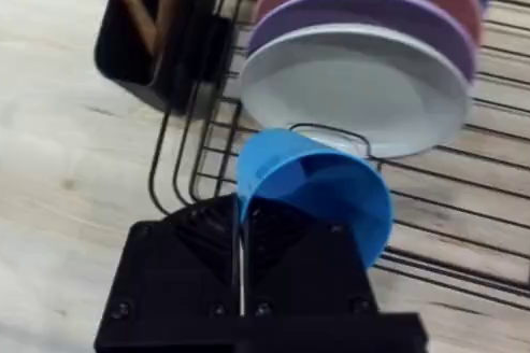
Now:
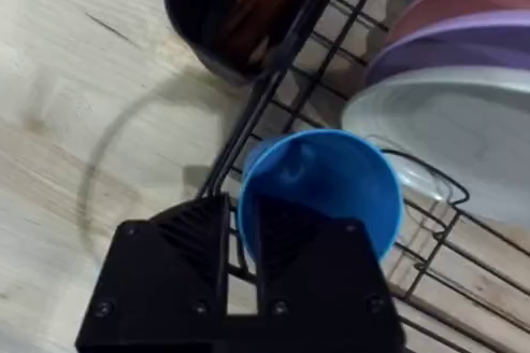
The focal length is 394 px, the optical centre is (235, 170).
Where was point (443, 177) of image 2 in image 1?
[346, 133]
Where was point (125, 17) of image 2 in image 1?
[110, 101]
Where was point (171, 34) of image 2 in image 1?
[141, 102]
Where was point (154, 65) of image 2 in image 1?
[134, 124]
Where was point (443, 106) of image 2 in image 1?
[300, 78]
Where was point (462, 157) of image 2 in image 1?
[349, 113]
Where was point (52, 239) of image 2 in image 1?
[90, 261]
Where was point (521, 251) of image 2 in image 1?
[462, 182]
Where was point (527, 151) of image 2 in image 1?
[369, 87]
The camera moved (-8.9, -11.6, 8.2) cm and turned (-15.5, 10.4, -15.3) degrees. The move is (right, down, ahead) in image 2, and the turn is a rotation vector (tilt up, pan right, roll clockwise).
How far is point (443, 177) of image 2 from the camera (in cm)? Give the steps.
Match in image 1: (346, 133)
Lens distortion: small
With the camera's turn undone = (346, 133) rotated by (15.5, -10.4, 15.3) degrees = (296, 47)
Shift in x = 296 - 443 = -147 px
Pixels from centre = 296 - 235 = 61 px
Depth = (focal length * move right - pixels from centre * move ahead) / shift = (394 * (-8.9) - 61 * 8.2) / (-147) = (-3506.6 - 500.2) / (-147) = -4006.8 / (-147) = 27.3 cm
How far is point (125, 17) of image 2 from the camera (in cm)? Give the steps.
Match in image 1: (110, 101)
Lens distortion: small
With the camera's turn undone = (110, 101) rotated by (15.5, -10.4, 15.3) degrees = (51, -76)
Shift in y = -76 - 17 = -93 px
Pixels from centre = -76 - 170 = -246 px
Depth = (focal length * move down - pixels from centre * move ahead) / shift = (394 * (-11.6) - (-246) * 8.2) / (-93) = (-4570.4 - (-2017.2)) / (-93) = -2553.2 / (-93) = 27.5 cm
